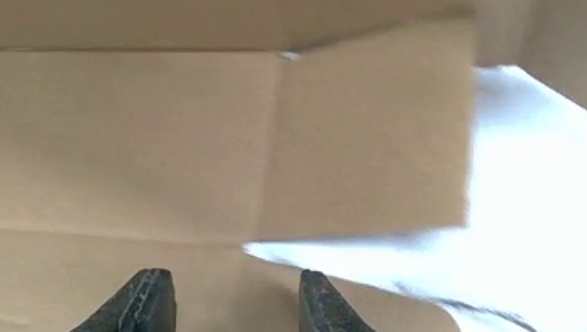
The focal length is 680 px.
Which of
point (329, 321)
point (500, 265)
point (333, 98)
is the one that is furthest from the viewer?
point (333, 98)

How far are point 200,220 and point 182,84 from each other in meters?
0.045

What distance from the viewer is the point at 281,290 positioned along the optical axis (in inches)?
6.85

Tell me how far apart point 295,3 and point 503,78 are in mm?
61

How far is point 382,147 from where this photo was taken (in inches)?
7.15

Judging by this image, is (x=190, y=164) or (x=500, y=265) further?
(x=190, y=164)

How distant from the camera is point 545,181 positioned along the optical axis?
0.175 m

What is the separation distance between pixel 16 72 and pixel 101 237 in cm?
6.9

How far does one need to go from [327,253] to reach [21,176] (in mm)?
97

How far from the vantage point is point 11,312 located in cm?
18.3

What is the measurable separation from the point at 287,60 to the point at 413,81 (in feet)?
0.134

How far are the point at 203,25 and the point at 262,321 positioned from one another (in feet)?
0.277

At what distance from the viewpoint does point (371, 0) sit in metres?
0.173

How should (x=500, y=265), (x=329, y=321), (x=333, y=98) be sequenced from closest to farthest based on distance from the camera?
(x=329, y=321), (x=500, y=265), (x=333, y=98)

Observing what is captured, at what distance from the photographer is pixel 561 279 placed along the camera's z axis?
0.165 metres

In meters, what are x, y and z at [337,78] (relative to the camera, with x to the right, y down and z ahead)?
(0.012, -0.024, 0.193)

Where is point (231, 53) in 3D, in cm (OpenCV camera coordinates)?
(-1.9, -3.4, 20.7)

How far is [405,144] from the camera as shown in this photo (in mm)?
179

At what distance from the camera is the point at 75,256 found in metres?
0.187

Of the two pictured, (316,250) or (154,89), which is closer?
(316,250)

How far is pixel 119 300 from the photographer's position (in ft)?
0.393

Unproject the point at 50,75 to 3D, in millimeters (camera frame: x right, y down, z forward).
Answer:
(-78, -29, 215)

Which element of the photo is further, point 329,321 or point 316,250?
point 316,250
